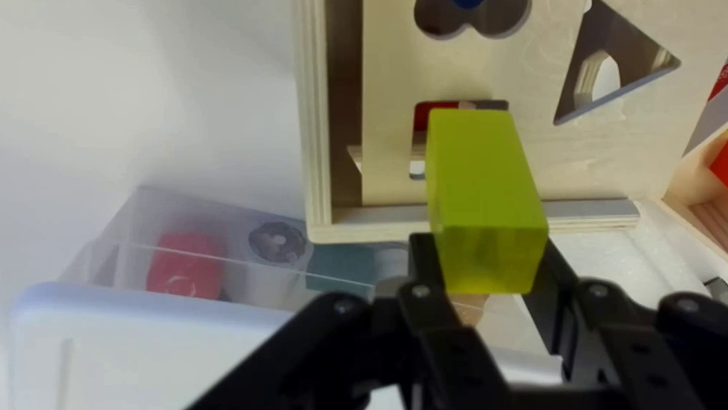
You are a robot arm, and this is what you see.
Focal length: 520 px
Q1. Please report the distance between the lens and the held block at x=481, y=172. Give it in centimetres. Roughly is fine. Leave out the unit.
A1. 16

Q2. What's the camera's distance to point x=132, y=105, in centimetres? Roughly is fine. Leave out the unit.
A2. 33

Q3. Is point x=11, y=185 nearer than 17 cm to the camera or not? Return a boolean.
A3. false

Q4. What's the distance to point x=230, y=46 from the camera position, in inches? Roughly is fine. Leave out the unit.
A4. 12

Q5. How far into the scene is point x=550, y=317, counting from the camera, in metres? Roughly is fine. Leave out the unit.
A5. 0.14

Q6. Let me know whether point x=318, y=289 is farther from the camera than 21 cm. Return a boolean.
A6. true

